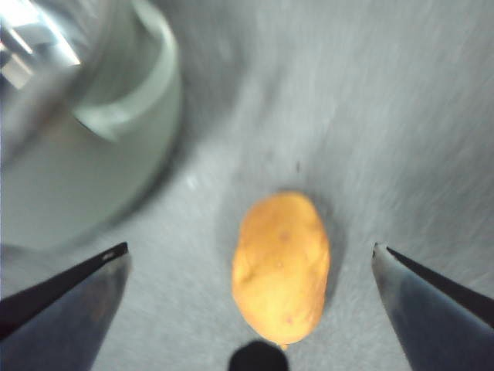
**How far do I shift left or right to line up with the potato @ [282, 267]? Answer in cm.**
1.7 cm to the right

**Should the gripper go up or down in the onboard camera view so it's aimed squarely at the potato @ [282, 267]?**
down

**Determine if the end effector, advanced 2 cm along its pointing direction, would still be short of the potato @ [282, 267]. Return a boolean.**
true

